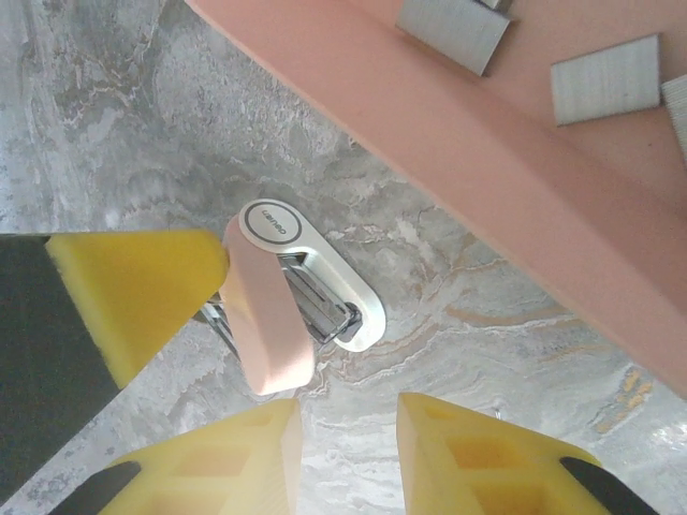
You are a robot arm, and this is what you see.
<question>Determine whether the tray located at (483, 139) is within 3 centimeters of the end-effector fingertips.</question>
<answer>No.</answer>
